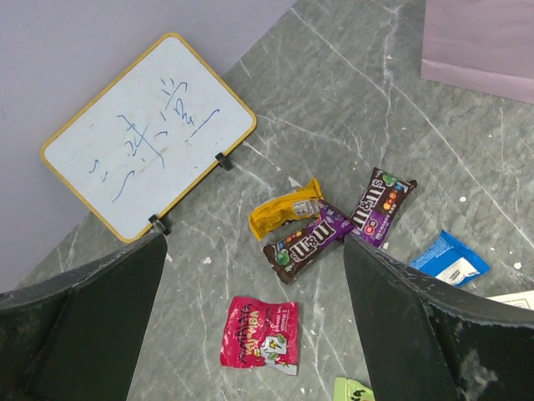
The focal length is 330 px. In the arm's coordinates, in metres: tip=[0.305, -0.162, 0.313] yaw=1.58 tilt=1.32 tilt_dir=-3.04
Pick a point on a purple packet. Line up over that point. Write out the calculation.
Purple packet: at (288, 255)
Going straight down, the gripper lands at: (348, 314)
Gap right in the image ≈ -0.069 m
Gap up in the image ≈ 0.076 m
Image right, in the arm's axes = (cos(yaw), sin(yaw)) = (cos(1.58), sin(1.58)) = (-0.009, 1.000)
Image up, in the arm's axes = (-sin(yaw), cos(yaw)) = (-1.000, -0.009)
Move = gap right · image right + gap up · image up = -0.069 · (-0.009, 1.000) + 0.076 · (-1.000, -0.009) = (-0.075, -0.070) m
Goal = tip + move = (0.305, -0.162) + (-0.075, -0.070) = (0.230, -0.232) m
Length of the move = √((-0.075)² + (-0.070)²) = 0.103 m
Already lined up (within 0.02 m)? 0.103 ≥ 0.02, so no
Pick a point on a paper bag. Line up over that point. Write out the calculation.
Paper bag: at (479, 41)
Going straight down, the gripper lands at: (348, 314)
Gap right in the image ≈ 0.196 m
Gap up in the image ≈ 0.298 m
Image right, in the arm's axes = (cos(yaw), sin(yaw)) = (cos(1.58), sin(1.58)) = (-0.009, 1.000)
Image up, in the arm's axes = (-sin(yaw), cos(yaw)) = (-1.000, -0.009)
Move = gap right · image right + gap up · image up = 0.196 · (-0.009, 1.000) + 0.298 · (-1.000, -0.009) = (-0.300, 0.193) m
Goal = tip + move = (0.305, -0.162) + (-0.300, 0.193) = (0.005, 0.031) m
Length of the move = √((-0.300)² + 0.193²) = 0.357 m
Already lined up (within 0.02 m)? 0.357 ≥ 0.02, so no
